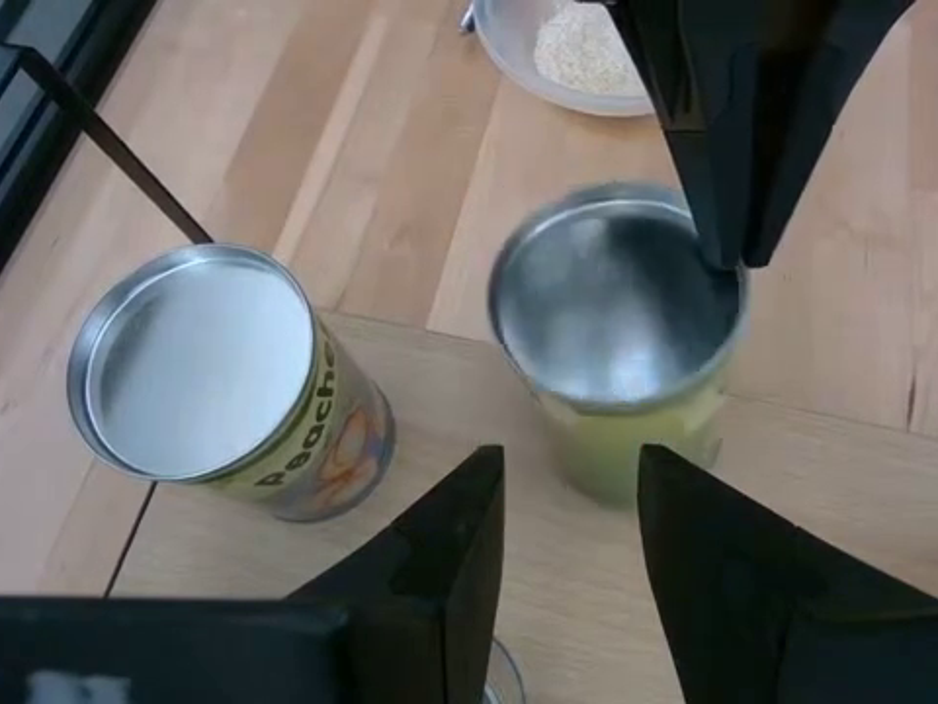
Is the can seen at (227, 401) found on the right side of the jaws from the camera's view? no
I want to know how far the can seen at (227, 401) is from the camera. Around 169 mm.
